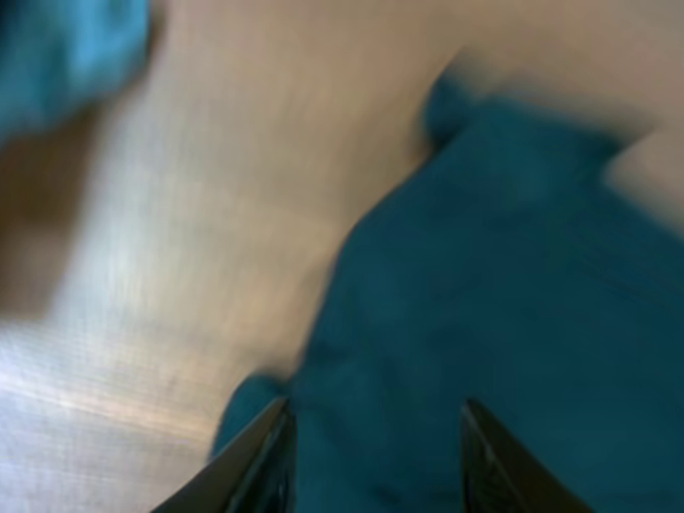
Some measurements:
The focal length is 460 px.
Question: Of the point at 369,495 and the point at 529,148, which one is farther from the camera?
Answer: The point at 529,148.

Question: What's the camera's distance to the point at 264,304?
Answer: Approx. 26.2 cm.

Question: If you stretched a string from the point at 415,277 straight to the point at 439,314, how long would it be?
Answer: Approx. 2.8 cm.

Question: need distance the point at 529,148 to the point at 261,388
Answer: Approx. 23.9 cm.

